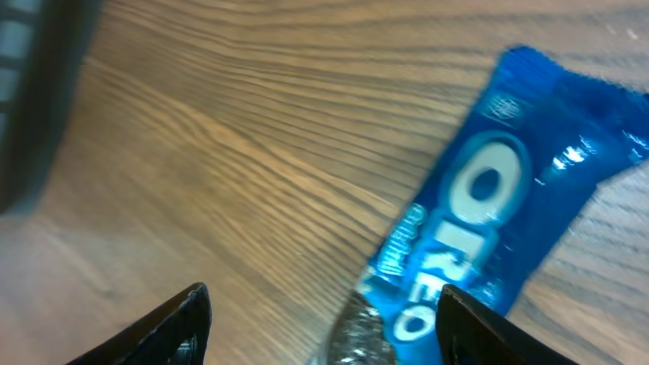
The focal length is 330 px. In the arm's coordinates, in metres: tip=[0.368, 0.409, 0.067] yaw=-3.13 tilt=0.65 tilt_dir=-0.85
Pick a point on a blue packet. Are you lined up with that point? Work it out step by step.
Blue packet: at (553, 133)
Where the gripper would land if it went straight down: (388, 259)
Error right in the image: about 0.067 m
Error up in the image: about 0.055 m
Image right, in the arm's axes = (cos(yaw), sin(yaw)) = (cos(-3.13), sin(-3.13)) = (-1.000, -0.012)
Image up, in the arm's axes = (-sin(yaw), cos(yaw)) = (0.012, -1.000)
Move = error right * image right + error up * image up = 0.067 * (-1.000, -0.012) + 0.055 * (0.012, -1.000) = (-0.066, -0.056) m
New position = tip + move = (0.368, 0.409) + (-0.066, -0.056) = (0.302, 0.353) m
Distance to move = sqrt((-0.066)^2 + (-0.056)^2) = 0.087 m
Lined up (within 0.02 m)? 0.087 >= 0.02, so no
